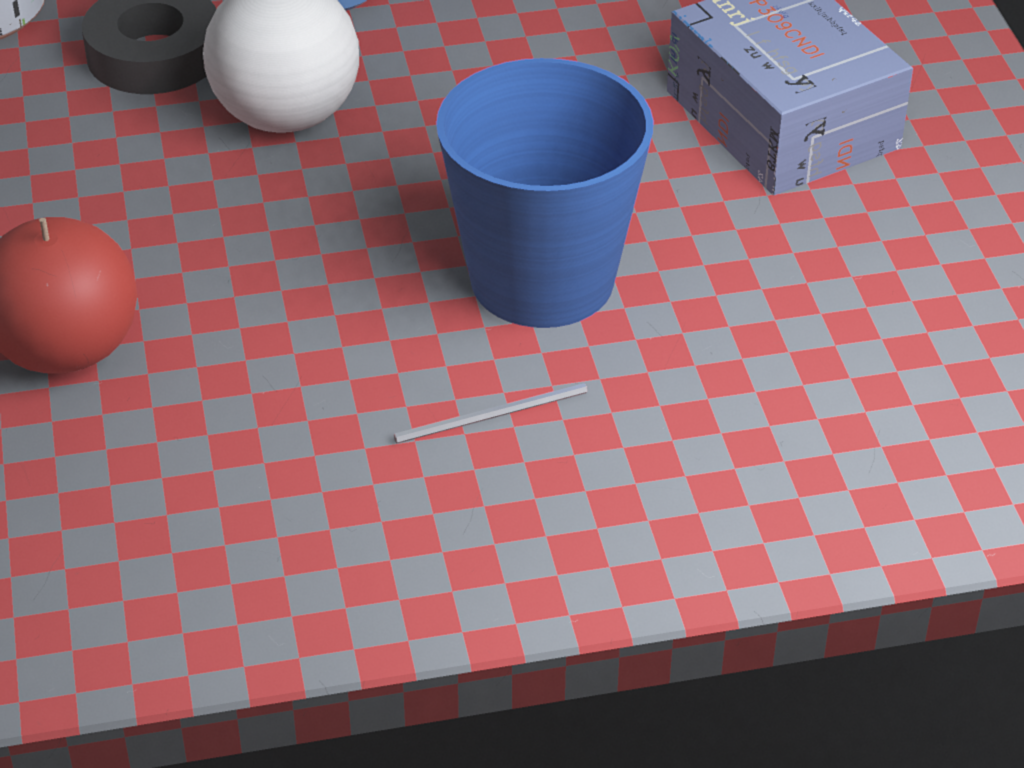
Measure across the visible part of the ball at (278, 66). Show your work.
Physical size ≈ 6.9 cm
Opposite edges: (205, 66), (358, 66)
Apparent size = 358 - 205 = 153 px
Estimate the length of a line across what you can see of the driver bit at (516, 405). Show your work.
Physical size ≈ 8.4 cm
Opposite edges: (394, 438), (586, 387)
Apparent size = √((586 - 394)² + (438 - 387)²) = 199 px
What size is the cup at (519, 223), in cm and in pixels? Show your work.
Physical size ≈ 11.2 cm
Opposite edges: (496, 316), (561, 59)
Apparent size = √((561 - 496)² + (316 - 59)²) = 265 px
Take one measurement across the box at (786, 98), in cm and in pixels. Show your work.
Physical size ≈ 11.3 cm
Opposite edges: (674, 98), (908, 98)
Apparent size = 908 - 674 = 234 px
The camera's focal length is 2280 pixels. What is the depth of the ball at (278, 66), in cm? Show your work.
Depth = focal length × physical size / apparent size = 2280 × 6.9 / 153 = 102.8 cm
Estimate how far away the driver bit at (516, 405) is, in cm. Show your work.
Depth = focal length × physical size / apparent size = 2280 × 8.4 / 199 = 96.2 cm
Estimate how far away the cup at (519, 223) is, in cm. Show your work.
Depth = focal length × physical size / apparent size = 2280 × 11.2 / 265 = 96.4 cm
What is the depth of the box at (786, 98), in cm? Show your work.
Depth = focal length × physical size / apparent size = 2280 × 11.3 / 234 = 110.1 cm
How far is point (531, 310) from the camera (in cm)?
96.5
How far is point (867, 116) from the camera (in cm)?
103.6
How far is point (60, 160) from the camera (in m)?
1.056
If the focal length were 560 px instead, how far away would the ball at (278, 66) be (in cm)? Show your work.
Depth = focal length × physical size / apparent size = 560 × 6.9 / 153 = 25.3 cm
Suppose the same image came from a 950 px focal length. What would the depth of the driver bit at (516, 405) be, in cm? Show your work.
Depth = focal length × physical size / apparent size = 950 × 8.4 / 199 = 40.1 cm
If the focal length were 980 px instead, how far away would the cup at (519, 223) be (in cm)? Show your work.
Depth = focal length × physical size / apparent size = 980 × 11.2 / 265 = 41.4 cm
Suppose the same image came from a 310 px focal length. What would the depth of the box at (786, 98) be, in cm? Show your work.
Depth = focal length × physical size / apparent size = 310 × 11.3 / 234 = 15.0 cm
